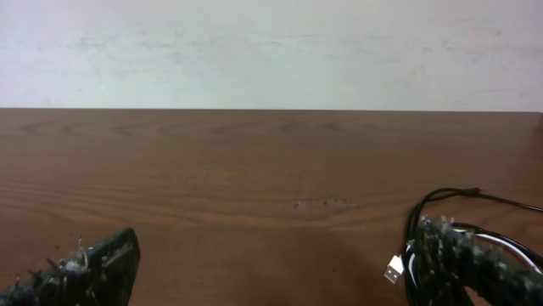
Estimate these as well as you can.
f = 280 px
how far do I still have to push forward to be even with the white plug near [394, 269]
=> 12.7 centimeters.
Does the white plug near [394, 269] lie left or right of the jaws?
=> Right.
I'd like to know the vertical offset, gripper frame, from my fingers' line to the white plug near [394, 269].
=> 14.8 centimeters down.
